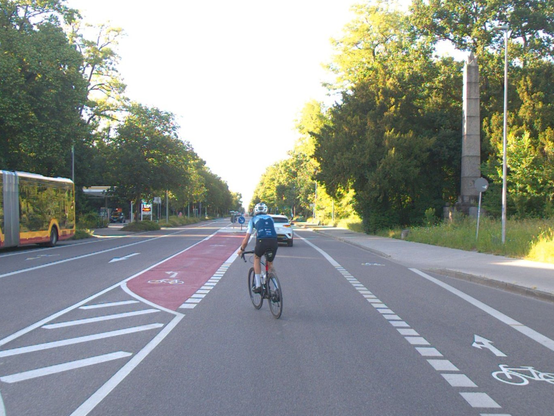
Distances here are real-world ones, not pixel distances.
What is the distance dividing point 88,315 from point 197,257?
39.9 ft

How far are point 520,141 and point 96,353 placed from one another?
38455 millimetres

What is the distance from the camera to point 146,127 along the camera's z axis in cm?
6133

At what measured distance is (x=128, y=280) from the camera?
14.7 m

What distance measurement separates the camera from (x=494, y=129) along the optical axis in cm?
4378

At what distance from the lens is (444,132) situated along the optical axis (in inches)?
1817

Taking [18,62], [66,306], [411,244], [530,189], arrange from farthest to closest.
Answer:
[530,189]
[18,62]
[411,244]
[66,306]

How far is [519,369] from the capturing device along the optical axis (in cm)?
687

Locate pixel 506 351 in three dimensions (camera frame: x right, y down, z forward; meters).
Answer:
(2.76, 1.64, 7.79)

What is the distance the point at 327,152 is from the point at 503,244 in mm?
22058

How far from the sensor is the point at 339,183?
46277 millimetres

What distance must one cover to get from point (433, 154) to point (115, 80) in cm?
3577

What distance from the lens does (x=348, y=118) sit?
158ft

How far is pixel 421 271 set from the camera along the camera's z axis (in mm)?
19348

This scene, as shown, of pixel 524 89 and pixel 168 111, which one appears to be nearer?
pixel 524 89

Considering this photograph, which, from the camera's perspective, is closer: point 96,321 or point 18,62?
point 96,321

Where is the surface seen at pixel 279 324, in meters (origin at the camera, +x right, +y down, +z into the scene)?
(0.04, 1.58, 9.34)

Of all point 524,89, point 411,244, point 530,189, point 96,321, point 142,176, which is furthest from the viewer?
point 142,176

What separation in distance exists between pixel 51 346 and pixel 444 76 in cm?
4243

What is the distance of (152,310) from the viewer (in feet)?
34.5

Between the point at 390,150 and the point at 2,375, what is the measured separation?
3887cm

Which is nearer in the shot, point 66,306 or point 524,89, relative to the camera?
point 66,306

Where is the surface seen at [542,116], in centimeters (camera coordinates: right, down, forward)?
(1721, -564, 4217)
